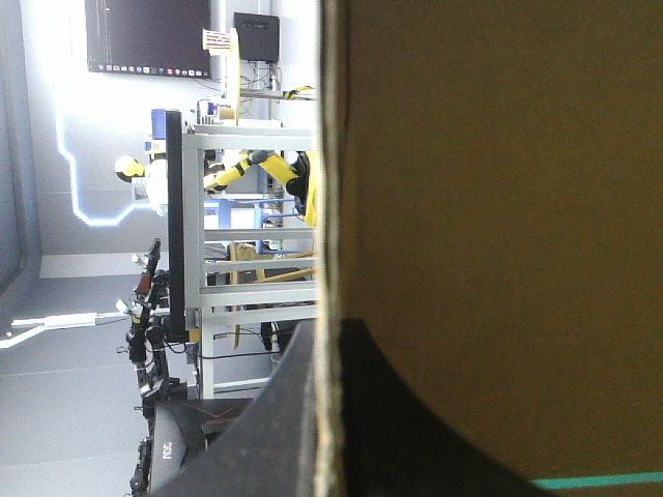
From where this photo was taken, how far away is point (65,177)? Round it. Approximately 5.2 meters.
What is the depth value of point (55,354)? Round it. Approximately 3.6 meters.
Is it more than 0.1 meters from the camera to point (393,470)? Return a boolean. False
What's the straight distance from point (55,354) over to point (223,237)? Round it. Approximately 2.1 meters.
Determine the distance from point (32,444) to point (90,380). Round it. Approximately 0.6 meters.
I want to know how far point (117,76) is from the camera. Round it. Approximately 5.0 meters.
How far into the scene is point (32,444), counting from the camera? Round it. Approximately 2.9 meters.
Compute the norm of the vector from point (393,470) to point (65,177). Round it. Approximately 5.8 meters.
